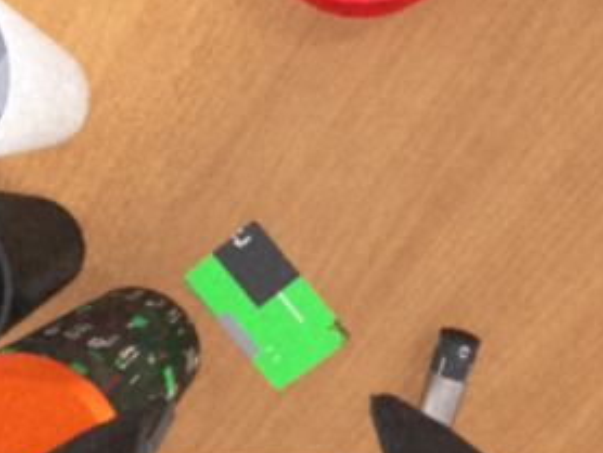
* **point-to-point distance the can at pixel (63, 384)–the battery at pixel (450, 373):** 0.181 meters
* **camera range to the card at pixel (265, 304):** 0.270 meters
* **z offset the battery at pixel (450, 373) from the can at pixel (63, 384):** 0.081 meters
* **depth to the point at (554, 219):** 0.254 meters
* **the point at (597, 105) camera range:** 0.247 meters
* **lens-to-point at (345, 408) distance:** 0.274 meters
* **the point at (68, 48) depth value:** 0.263 meters
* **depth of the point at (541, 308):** 0.260 meters
